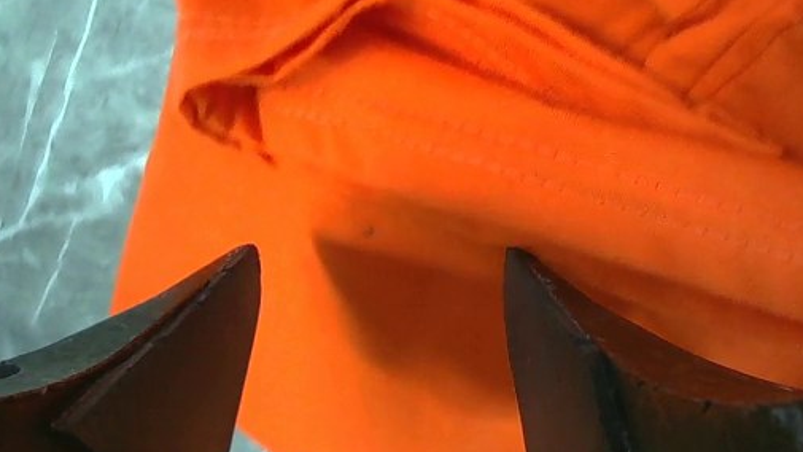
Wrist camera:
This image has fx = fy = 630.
Input: The orange cloth @ <517, 54>, relative to the gripper: left side or right side?
Output: Right.
Input: How far does the arm still need to advance before the fingertips are even with the orange cloth @ <517, 54>? Give it in centimeters.
Output: Roughly 2 cm.
